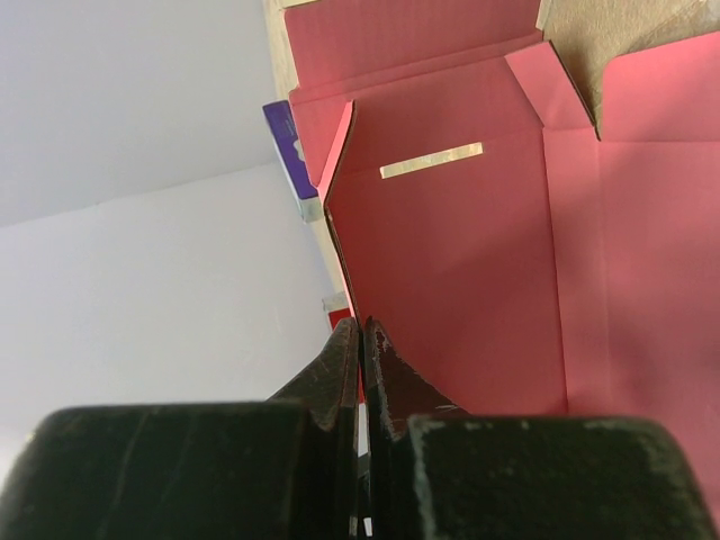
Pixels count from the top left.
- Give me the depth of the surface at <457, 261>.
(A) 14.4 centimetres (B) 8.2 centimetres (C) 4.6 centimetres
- (A)
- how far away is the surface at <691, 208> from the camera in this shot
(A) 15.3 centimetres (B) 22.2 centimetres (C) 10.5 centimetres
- (C)
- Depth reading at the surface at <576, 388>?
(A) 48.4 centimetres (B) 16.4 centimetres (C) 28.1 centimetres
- (B)
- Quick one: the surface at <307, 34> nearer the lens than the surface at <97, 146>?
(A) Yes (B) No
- (A)
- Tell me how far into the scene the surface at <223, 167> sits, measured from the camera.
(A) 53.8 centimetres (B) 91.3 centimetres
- (B)
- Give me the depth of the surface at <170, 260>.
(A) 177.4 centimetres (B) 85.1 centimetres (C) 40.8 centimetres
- (B)
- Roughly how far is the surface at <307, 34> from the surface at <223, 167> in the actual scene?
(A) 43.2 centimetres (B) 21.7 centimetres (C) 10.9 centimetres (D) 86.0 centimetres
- (D)
